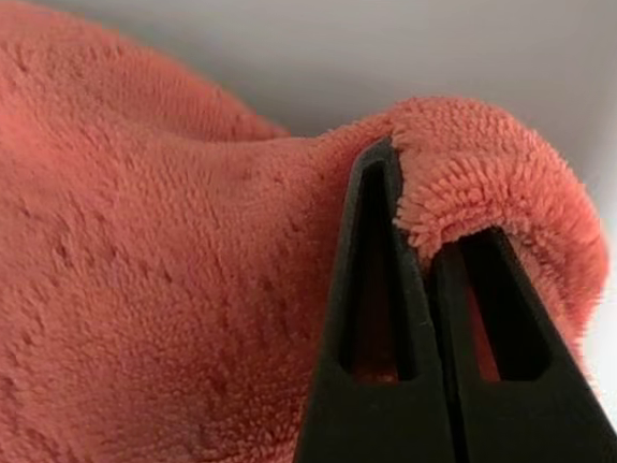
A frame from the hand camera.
lens-to-towel at pixel x=47, y=288 distance (m): 0.15
point x=206, y=234 z distance from camera (m): 0.14
sensor-to-point x=132, y=268 distance (m): 0.15
true distance the towel at pixel x=47, y=288 to point x=28, y=89 (m): 0.04
point x=59, y=234 observed depth (m): 0.15
point x=47, y=373 depth from viewpoint (m): 0.15
Euclidean distance point x=215, y=279 to point x=47, y=373 (m): 0.04
real distance point x=59, y=234 to point x=132, y=268 (m): 0.02
